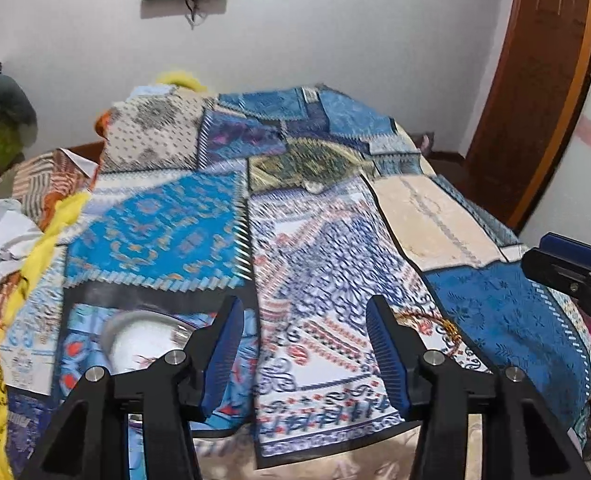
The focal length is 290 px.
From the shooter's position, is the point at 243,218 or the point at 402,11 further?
the point at 402,11

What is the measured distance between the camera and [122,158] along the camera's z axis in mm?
506

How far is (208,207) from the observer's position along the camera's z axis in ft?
1.184

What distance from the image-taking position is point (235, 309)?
4.14 inches

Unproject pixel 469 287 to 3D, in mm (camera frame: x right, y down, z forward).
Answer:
(172, 48, 244)

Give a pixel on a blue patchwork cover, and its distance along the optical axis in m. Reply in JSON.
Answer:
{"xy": [314, 209], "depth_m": 0.359}

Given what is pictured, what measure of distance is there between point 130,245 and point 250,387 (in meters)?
0.205

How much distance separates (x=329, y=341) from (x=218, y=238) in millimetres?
175

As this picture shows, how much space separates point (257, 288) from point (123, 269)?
0.144 m

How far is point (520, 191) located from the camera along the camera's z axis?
56.41 inches

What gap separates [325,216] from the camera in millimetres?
329

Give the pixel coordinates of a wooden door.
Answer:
[534, 69]

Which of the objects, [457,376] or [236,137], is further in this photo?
[236,137]

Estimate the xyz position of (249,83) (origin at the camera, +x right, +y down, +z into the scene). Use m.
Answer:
(-0.248, -0.808, 1.322)

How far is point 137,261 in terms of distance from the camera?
274mm

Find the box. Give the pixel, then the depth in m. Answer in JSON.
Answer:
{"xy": [142, 340], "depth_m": 0.202}

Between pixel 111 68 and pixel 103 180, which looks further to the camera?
pixel 111 68

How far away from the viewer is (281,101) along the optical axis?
784mm

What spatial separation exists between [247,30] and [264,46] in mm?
131

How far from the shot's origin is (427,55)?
4.579 feet
